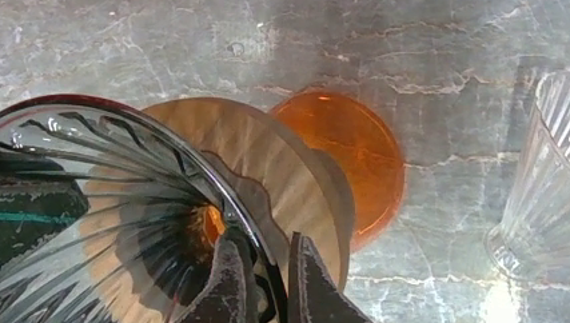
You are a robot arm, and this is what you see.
* **nearer of the surface at (24, 256) and the surface at (244, 98):** The surface at (24, 256)
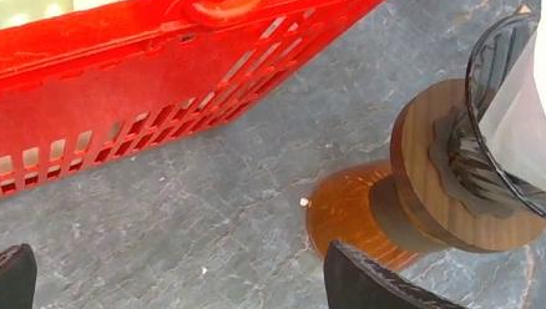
* **nearer of the surface at (350, 226) and the surface at (51, 65):** The surface at (51, 65)
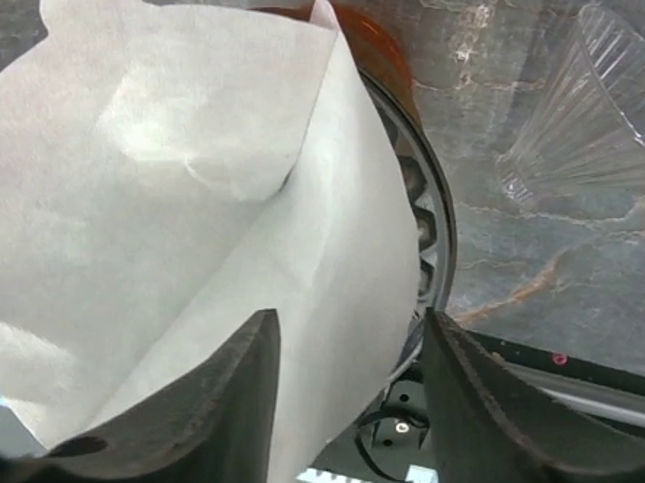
* **nearer of the surface at (63, 141) and the surface at (377, 418):** The surface at (63, 141)
